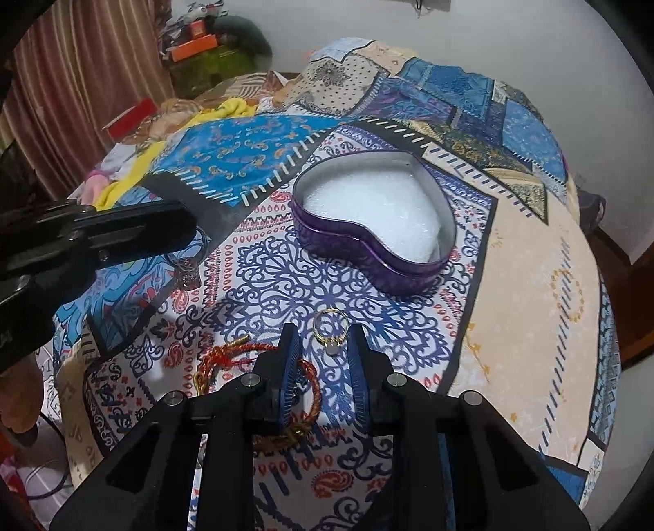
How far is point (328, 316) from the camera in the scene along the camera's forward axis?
134mm

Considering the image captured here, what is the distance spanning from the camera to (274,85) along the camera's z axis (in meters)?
0.804

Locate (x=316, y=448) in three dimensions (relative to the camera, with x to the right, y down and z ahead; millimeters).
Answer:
(-1, 80, 93)

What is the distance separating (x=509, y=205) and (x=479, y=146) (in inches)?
3.51

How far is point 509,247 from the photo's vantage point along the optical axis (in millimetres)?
166

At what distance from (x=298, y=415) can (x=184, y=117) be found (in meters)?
0.984

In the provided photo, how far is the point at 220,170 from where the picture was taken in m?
0.208

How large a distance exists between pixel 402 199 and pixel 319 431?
5.60 inches

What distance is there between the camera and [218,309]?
0.461ft

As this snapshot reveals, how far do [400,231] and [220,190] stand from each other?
14.7 centimetres

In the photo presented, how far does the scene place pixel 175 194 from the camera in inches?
7.36

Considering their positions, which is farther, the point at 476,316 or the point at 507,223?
the point at 507,223

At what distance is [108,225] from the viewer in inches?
2.52

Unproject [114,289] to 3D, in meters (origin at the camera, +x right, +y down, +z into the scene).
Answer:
(-0.161, 0.015, 0.151)

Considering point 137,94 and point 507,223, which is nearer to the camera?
point 507,223

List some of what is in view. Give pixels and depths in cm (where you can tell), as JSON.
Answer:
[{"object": "purple heart-shaped tin", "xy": [352, 249], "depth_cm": 14.2}, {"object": "red-and-gold cord bracelet", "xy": [229, 355]}, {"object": "gold ring", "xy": [330, 327]}, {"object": "silvery pendant", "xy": [188, 274], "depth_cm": 10.4}]

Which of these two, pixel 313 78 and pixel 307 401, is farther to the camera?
pixel 313 78

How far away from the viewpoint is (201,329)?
13.4cm
